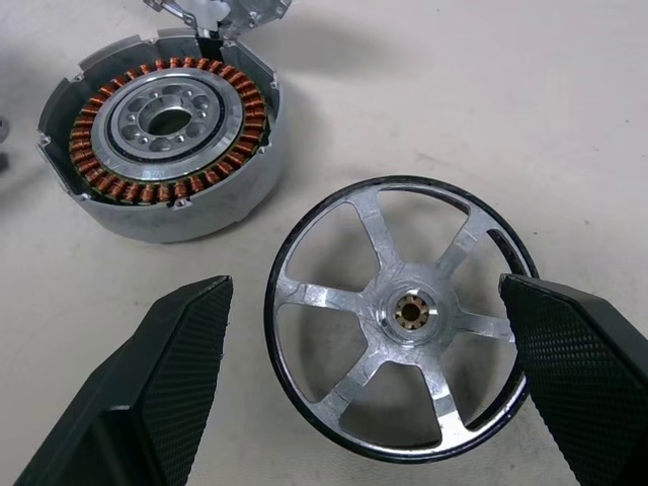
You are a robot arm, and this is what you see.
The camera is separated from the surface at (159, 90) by 161 mm.
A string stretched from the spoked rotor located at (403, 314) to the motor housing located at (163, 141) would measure 108 mm.
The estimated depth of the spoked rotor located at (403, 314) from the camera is 116 mm.
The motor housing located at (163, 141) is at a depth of 150 mm.
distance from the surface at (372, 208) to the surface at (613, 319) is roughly 69 mm
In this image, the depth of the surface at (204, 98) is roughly 159 mm.
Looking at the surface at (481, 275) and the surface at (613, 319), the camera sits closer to the surface at (613, 319).
